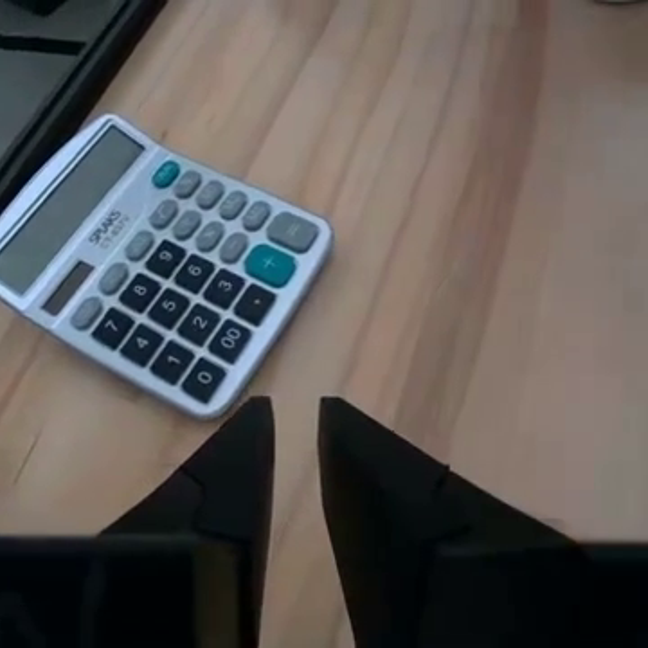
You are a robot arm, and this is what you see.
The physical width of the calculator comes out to 15.1cm.
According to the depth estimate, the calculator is 28.4cm from the camera.
